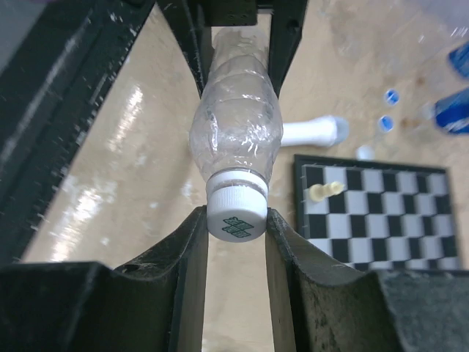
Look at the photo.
(1) Should you shift left or right to be lined up with the chessboard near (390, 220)?
Solution: right
(2) my fingertips and the bottle near (235, 137), less than 19 millimetres apart?
Solution: no
(3) Still short of the chessboard after the jaws advance 200 millimetres straight ahead?
Solution: no
(4) Can you tell me the distance from the gripper's fingers to the white cap near (237, 193)? Answer in millimetres.
Solution: approximately 16 millimetres
